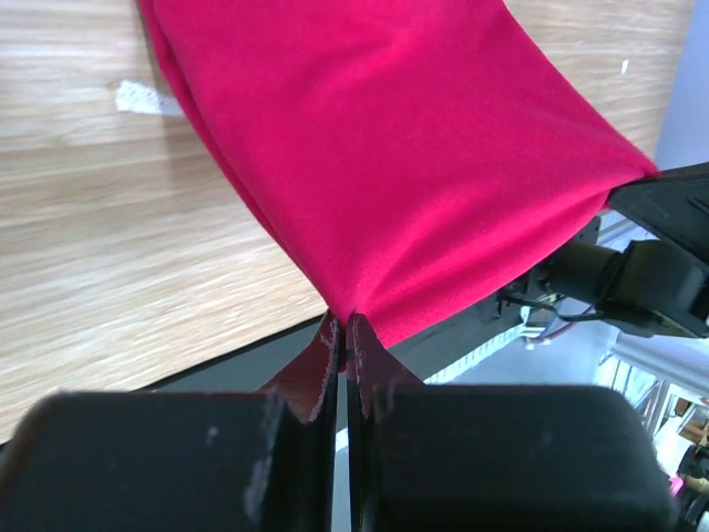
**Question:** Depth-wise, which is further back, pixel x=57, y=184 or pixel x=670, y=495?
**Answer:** Pixel x=57, y=184 is further away.

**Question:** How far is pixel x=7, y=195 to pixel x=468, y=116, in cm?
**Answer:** My estimate is 20 cm.

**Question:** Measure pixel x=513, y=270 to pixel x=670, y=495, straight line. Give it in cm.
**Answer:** About 17 cm, straight-line.

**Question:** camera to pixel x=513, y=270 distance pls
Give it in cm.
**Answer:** It's about 19 cm away.

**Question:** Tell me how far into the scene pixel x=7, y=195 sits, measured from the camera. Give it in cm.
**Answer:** I'd say 17 cm.

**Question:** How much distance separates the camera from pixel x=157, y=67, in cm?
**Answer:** Its depth is about 19 cm.

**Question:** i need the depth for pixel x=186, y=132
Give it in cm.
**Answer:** 21 cm, roughly.

